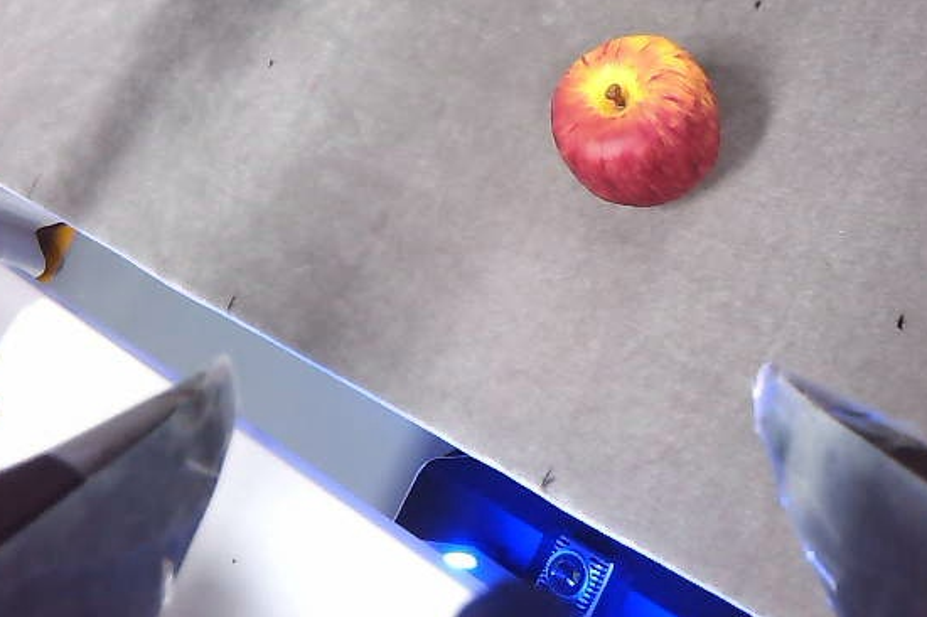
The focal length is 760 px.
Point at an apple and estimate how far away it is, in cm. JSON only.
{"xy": [636, 123], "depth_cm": 31.0}
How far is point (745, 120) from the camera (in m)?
0.360
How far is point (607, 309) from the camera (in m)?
0.359
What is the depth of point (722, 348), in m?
0.333
